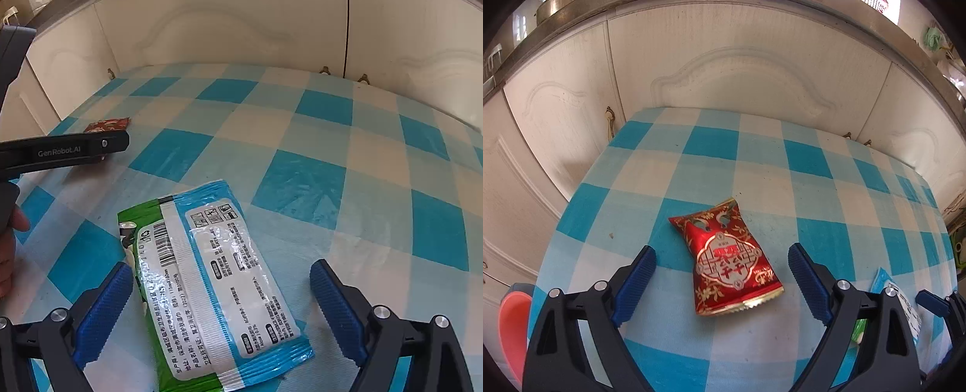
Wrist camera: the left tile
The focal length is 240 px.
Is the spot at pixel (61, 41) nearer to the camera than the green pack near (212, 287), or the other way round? green pack near (212, 287)
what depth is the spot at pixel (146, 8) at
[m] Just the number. 0.262
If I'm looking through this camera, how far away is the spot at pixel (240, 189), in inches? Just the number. 6.3
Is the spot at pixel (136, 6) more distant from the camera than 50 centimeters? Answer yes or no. No.
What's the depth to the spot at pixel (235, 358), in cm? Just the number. 8.7
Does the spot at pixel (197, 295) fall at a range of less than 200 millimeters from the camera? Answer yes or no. Yes.
